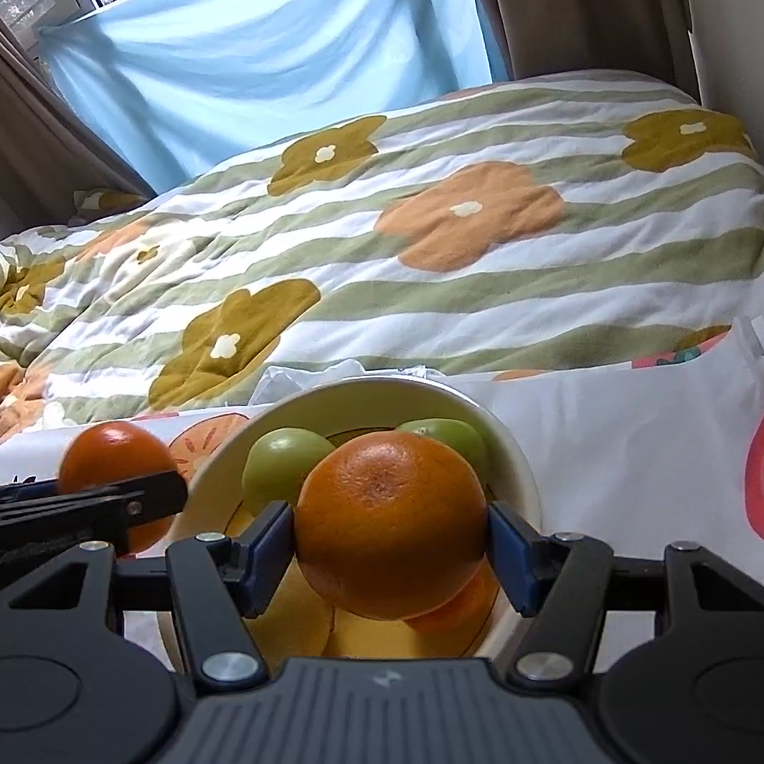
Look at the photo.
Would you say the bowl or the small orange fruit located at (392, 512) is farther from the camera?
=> bowl
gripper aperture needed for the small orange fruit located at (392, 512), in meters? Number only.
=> 0.047
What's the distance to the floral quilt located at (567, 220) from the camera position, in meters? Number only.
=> 0.694
